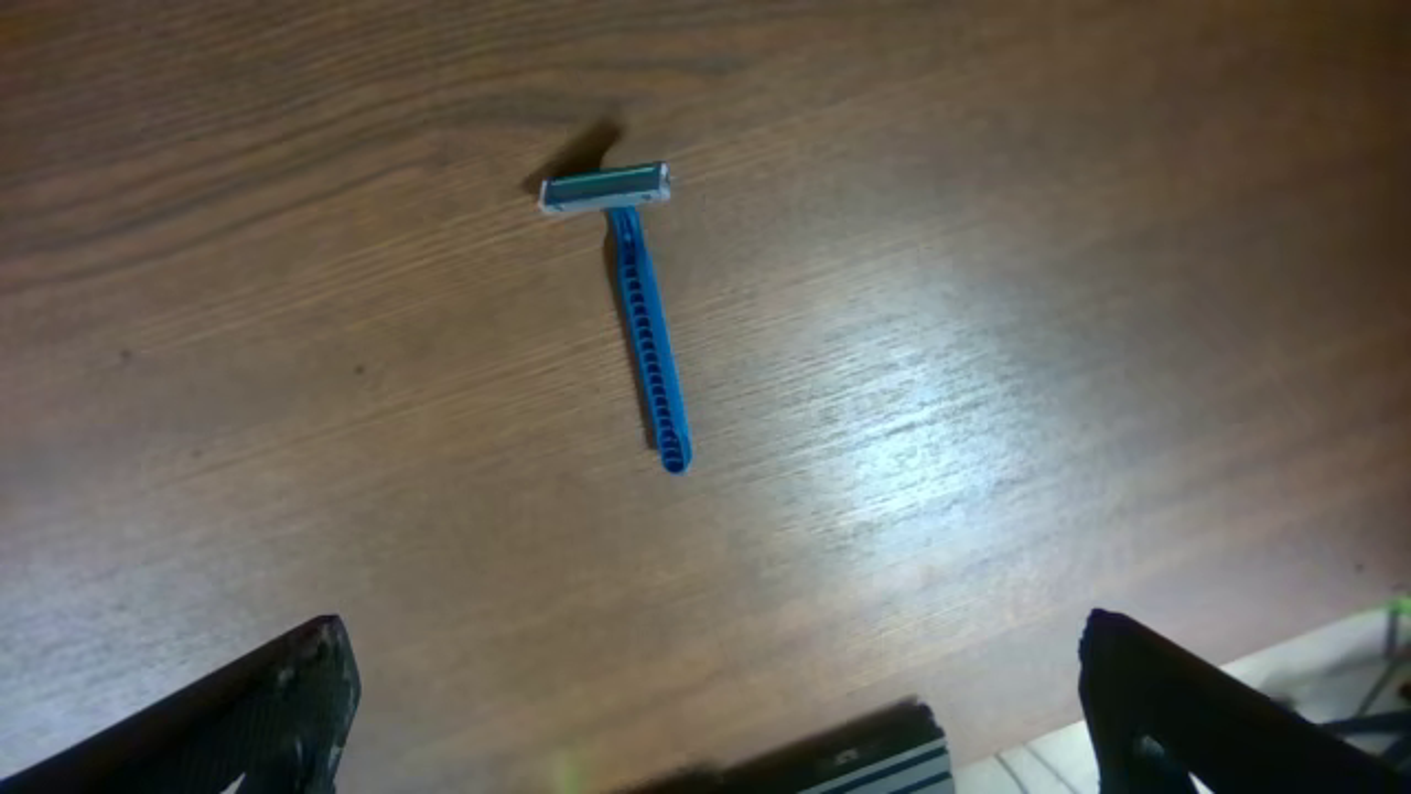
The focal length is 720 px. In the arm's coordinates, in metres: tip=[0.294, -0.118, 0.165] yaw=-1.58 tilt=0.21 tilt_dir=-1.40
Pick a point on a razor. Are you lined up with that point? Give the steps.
Razor: pixel (640, 309)
Where the gripper would land: (600, 307)
Offset right in the picture: about 0.013 m
Offset up in the picture: about 0.000 m
Picture right, in the arm's axes = (cos(yaw), sin(yaw)) = (cos(-1.58), sin(-1.58)) = (-0.009, -1.000)
Picture up, in the arm's axes = (-sin(yaw), cos(yaw)) = (1.000, -0.009)
Move = offset right * picture right + offset up * picture up = 0.013 * (-0.009, -1.000) + 0.000 * (1.000, -0.009) = (0.000, -0.013) m
Goal = tip + move = (0.294, -0.118) + (0.000, -0.013) = (0.294, -0.131) m
Distance to move = sqrt(0.000^2 + (-0.013)^2) = 0.013 m
Lined up (within 0.02 m)? 0.013 < 0.02, so yes
